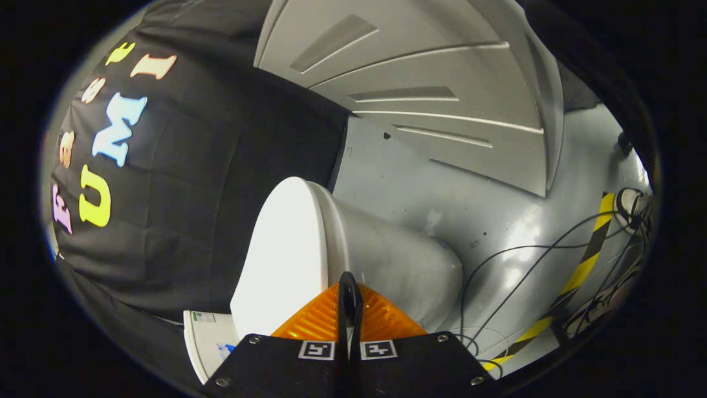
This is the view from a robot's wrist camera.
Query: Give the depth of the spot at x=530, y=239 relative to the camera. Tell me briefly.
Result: Somewhere near 0.33 meters.
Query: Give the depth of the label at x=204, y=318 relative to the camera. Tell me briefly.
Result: Somewhere near 0.35 meters.
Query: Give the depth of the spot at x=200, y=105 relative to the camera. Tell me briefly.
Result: Somewhere near 0.68 meters.
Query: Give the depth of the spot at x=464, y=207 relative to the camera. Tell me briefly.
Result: Somewhere near 0.49 meters.
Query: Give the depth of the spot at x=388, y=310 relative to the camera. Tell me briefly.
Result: Somewhere near 0.10 meters.
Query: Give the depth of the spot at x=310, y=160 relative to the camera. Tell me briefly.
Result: Somewhere near 1.06 meters.
